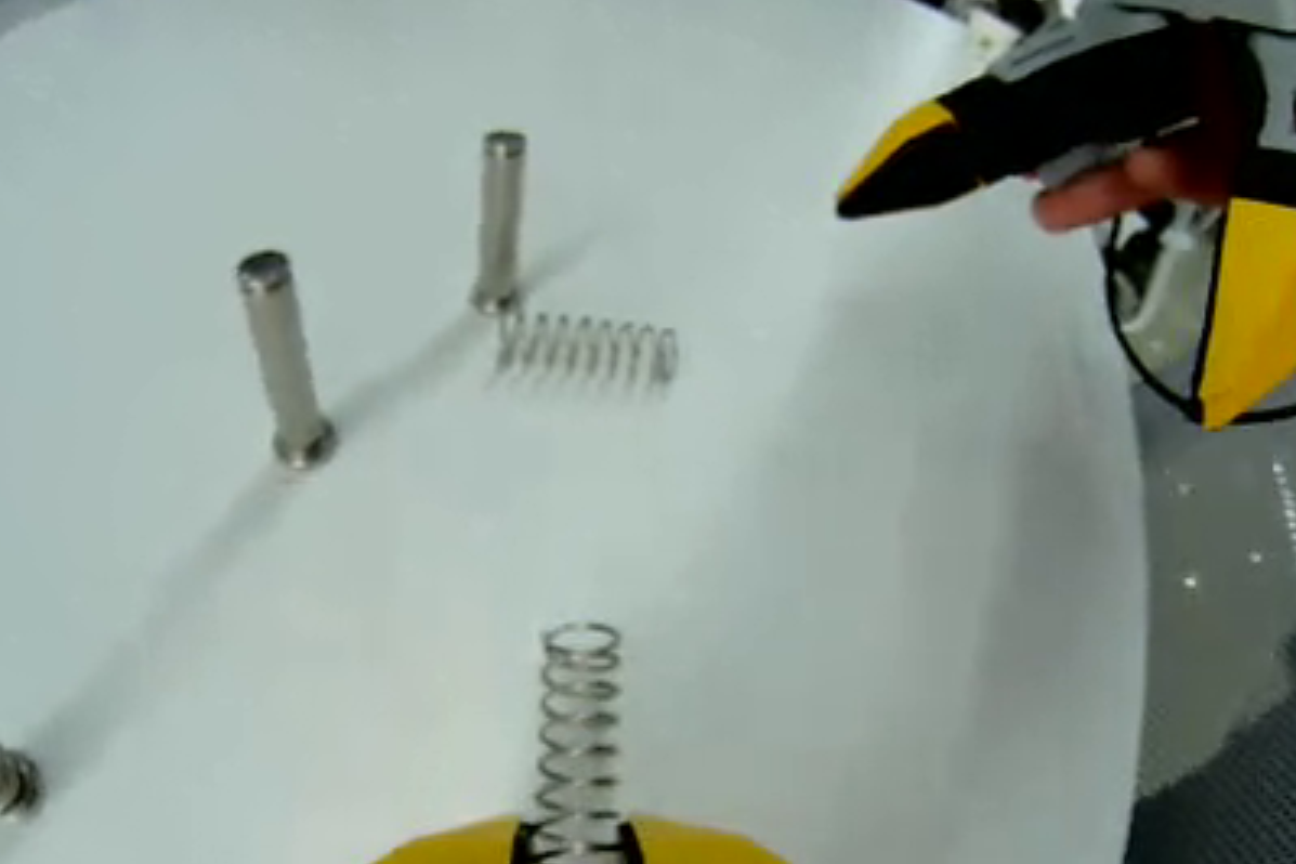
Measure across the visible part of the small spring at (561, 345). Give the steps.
Actual size ≈ 5.3 cm
Opposite edges: (497, 340), (678, 356)
Size in pixels = √((678 − 497)² + (356 − 340)²) = 182 px
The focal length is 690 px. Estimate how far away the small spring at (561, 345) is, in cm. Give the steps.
Distance = focal length × actual size / size in pixels = 690 × 5.3 / 182 = 20.1 cm
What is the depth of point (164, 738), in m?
0.122
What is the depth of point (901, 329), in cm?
23.2
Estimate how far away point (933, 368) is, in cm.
22.2
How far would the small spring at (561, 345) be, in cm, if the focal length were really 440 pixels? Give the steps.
Distance = focal length × actual size / size in pixels = 440 × 5.3 / 182 = 12.8 cm
